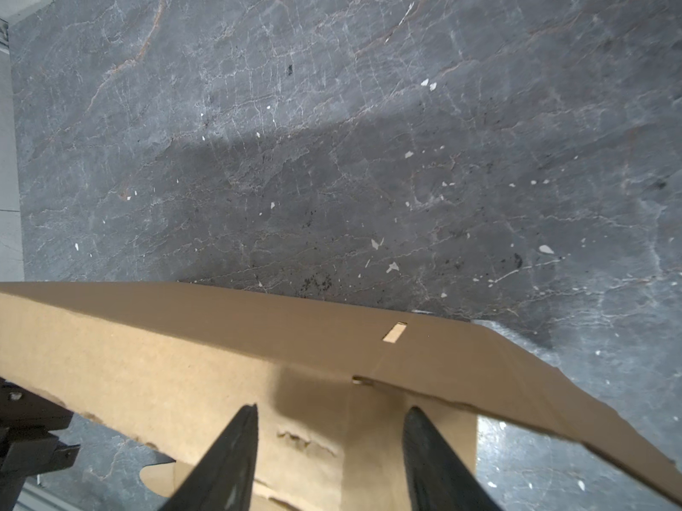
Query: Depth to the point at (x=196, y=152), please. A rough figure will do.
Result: 317 millimetres
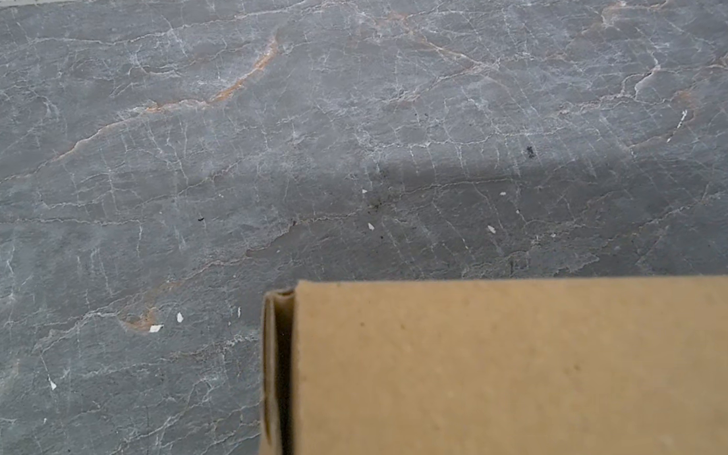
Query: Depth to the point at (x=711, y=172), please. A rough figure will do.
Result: 325 millimetres
